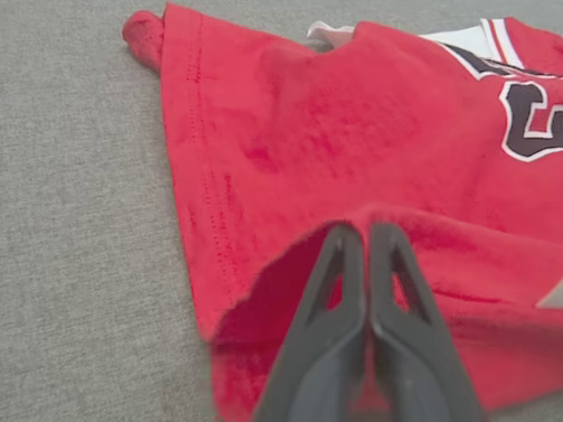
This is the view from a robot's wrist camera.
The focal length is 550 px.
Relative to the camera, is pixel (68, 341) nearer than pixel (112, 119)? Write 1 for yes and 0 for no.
1
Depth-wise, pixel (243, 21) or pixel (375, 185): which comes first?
pixel (375, 185)
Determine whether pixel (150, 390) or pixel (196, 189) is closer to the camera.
pixel (150, 390)
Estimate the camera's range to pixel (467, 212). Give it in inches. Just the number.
8.0
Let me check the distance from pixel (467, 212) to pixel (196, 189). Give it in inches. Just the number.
4.1
